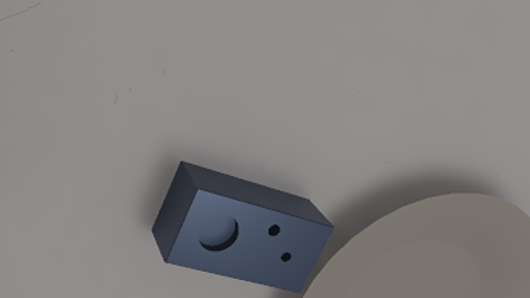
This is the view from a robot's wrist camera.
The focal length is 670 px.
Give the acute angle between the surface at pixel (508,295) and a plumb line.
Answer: around 63°
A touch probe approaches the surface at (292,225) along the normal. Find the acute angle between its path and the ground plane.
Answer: around 89°
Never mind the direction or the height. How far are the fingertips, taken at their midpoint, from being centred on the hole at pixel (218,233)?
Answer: around 7 centimeters
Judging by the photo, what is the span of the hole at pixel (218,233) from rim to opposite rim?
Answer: around 2 centimeters
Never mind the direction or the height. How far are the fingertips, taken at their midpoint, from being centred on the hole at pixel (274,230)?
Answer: around 10 centimeters
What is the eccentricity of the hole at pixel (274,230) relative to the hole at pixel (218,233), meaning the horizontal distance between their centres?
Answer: around 3 centimeters
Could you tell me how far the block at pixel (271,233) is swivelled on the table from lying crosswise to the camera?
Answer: around 26°
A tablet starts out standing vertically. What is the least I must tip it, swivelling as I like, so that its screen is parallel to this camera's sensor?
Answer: around 60°
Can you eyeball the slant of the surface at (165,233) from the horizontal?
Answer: around 90°
